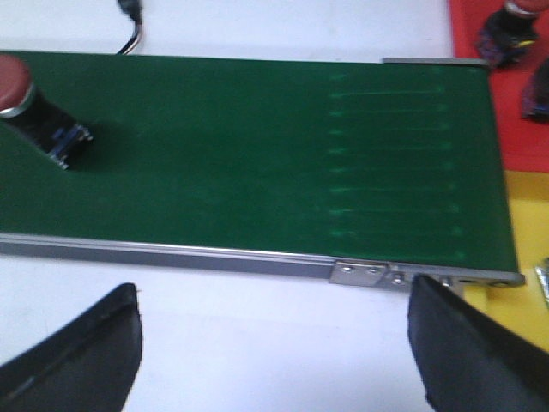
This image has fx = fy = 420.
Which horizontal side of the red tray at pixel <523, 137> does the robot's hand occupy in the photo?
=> left
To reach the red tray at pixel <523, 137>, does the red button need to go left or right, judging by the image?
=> right
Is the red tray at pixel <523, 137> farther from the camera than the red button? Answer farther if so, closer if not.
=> farther
